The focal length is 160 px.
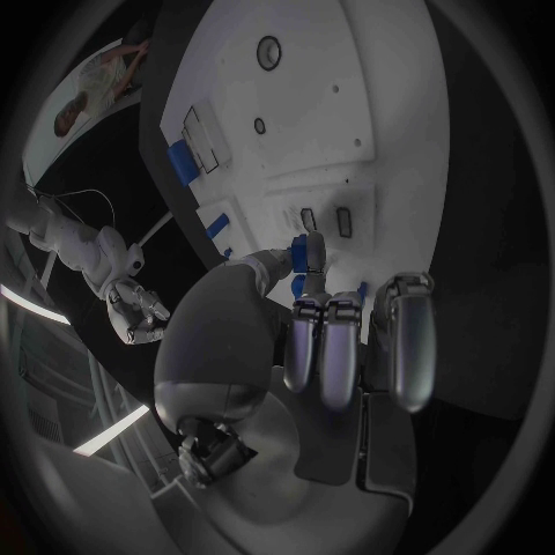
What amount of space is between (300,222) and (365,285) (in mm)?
89

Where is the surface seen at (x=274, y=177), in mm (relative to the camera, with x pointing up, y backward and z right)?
(84, -151, -7)

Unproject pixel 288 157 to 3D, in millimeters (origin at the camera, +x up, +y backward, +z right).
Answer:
(82, -118, 6)

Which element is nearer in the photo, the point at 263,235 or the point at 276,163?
the point at 276,163

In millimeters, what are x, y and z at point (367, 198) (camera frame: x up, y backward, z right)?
(47, -99, 62)

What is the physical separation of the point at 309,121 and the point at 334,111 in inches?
0.80

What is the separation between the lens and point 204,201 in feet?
0.915

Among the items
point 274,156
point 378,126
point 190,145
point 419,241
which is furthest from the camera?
point 190,145

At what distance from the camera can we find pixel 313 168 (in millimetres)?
120

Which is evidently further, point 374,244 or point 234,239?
point 234,239

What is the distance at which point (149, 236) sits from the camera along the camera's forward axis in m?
0.958

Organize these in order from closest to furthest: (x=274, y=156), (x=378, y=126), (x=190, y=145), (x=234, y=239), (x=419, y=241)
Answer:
(x=378, y=126) < (x=419, y=241) < (x=274, y=156) < (x=190, y=145) < (x=234, y=239)

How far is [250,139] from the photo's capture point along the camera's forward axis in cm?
12.8

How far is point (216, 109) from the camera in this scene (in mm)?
129

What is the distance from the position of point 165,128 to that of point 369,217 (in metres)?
0.353

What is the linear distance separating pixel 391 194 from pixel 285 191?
0.321ft

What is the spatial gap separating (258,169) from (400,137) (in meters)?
0.136

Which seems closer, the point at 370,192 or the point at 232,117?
the point at 370,192

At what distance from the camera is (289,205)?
0.151 meters

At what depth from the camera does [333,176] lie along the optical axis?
0.114 metres

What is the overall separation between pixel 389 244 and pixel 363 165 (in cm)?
5.8

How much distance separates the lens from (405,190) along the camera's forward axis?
8.3 cm

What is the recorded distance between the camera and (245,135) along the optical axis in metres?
0.135
